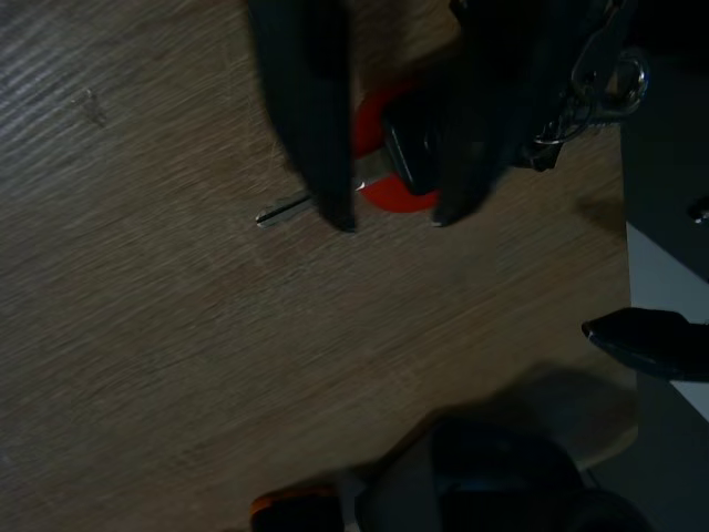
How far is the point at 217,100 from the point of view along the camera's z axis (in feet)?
0.40

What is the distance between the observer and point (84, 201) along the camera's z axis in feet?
0.44

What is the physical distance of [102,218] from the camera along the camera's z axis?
13.9 cm

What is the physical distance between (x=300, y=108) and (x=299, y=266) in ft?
0.34

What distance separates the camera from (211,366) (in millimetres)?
190

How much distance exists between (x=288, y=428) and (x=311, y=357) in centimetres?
5.7

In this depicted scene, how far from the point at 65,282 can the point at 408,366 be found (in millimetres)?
152

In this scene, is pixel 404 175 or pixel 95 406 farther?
pixel 95 406

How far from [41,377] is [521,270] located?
20.7cm

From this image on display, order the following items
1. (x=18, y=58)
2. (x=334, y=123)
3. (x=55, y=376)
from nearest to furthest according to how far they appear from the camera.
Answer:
(x=334, y=123) → (x=18, y=58) → (x=55, y=376)

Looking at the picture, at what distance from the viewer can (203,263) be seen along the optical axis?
157 mm

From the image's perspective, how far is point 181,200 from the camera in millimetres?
140

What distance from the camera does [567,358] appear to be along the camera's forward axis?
0.25 meters

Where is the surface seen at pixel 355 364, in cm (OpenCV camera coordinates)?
(-0.1, 4.4, 21.1)

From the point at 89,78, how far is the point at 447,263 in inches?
5.37

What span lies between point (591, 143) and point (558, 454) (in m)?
0.20

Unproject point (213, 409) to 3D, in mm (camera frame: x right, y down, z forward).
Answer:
(-69, 65, 209)

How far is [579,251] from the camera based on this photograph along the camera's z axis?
19.6 cm

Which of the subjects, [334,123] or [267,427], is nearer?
[334,123]

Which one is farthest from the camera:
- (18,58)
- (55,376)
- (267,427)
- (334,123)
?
(267,427)

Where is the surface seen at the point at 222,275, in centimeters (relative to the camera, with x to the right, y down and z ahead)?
(-5.0, 0.1, 16.2)

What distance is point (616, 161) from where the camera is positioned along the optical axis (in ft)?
0.55

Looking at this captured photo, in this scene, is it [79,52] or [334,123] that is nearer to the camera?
[334,123]
